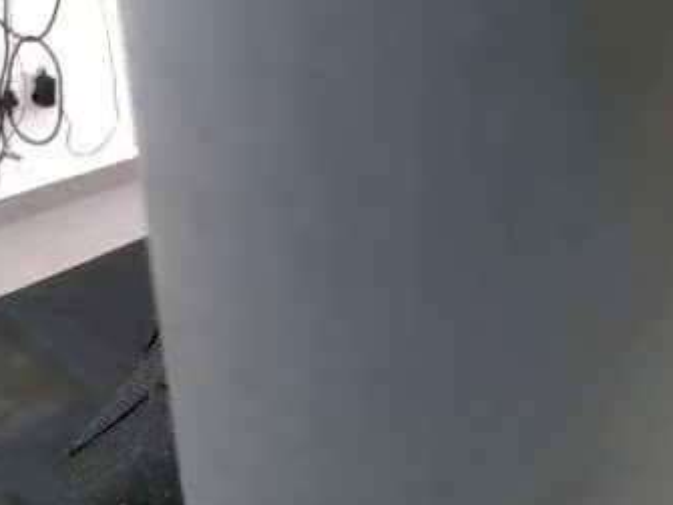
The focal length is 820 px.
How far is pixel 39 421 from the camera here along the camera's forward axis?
314 millimetres

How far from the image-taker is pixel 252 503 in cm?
5.9

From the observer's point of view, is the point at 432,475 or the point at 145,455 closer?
the point at 432,475

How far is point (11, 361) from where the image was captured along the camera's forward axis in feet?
1.11

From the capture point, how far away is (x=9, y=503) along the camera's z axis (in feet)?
0.93

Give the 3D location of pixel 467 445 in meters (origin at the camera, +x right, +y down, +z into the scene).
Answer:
(0.008, 0.011, 0.050)

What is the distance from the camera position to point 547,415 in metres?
0.05

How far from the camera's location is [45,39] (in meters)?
1.40

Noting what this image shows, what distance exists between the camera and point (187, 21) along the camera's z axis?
0.146 feet

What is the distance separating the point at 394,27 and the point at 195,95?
13 mm

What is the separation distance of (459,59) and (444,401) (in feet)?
0.07

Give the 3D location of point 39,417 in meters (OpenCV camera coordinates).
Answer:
(-0.112, 0.062, 0.316)

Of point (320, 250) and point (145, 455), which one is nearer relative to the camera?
point (320, 250)

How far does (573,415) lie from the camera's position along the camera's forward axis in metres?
0.05

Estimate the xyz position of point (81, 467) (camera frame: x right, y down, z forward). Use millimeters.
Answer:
(-23, 20, 77)

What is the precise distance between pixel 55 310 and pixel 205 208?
34.0 centimetres

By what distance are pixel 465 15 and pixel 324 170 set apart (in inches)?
0.45

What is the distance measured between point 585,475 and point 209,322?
2.5 centimetres

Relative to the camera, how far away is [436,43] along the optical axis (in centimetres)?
3.9
